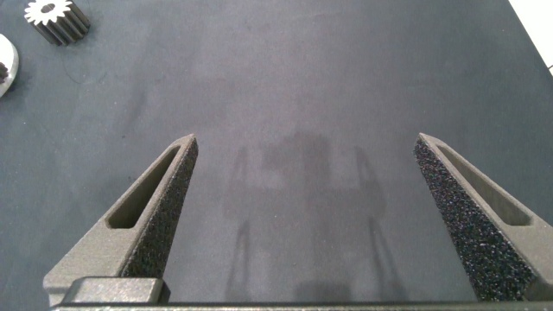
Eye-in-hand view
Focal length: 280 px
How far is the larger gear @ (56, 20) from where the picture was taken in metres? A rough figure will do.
Roughly 0.30 m from the viewpoint.
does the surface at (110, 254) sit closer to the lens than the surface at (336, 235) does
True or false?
true
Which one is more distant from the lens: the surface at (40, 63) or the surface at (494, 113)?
That's the surface at (40, 63).
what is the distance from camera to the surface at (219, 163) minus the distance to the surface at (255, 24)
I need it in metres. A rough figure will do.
-0.07 m, approximately.
